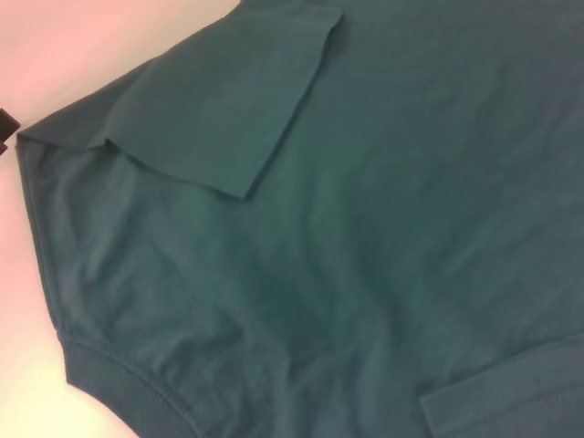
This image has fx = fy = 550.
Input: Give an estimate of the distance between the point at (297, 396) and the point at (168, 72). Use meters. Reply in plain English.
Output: Between the point at (297, 396) and the point at (168, 72), the distance is 0.283m.
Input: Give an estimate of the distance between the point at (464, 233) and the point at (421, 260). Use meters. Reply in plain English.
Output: Between the point at (464, 233) and the point at (421, 260), the distance is 0.031m.
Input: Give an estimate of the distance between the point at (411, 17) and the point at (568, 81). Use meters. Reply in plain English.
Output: Between the point at (411, 17) and the point at (568, 81), the distance is 0.125m.
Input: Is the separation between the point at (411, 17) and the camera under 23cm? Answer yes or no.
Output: no
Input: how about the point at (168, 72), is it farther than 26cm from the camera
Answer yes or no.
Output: yes
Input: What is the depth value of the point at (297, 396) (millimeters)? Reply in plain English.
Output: The range from the camera to the point at (297, 396) is 299mm.
